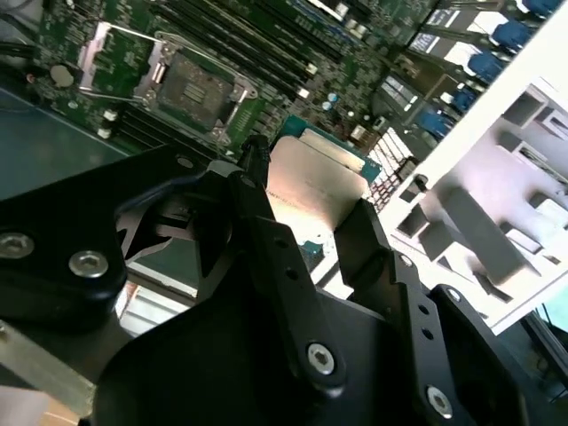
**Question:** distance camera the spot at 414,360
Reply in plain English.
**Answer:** It's roughly 0.075 m from the lens.

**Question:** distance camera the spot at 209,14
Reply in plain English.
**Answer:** It's roughly 0.298 m from the lens.

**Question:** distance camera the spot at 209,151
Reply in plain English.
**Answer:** It's roughly 0.363 m from the lens.

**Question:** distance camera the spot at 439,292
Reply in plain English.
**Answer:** It's roughly 0.113 m from the lens.

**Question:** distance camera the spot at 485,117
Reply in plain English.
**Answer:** It's roughly 0.190 m from the lens.

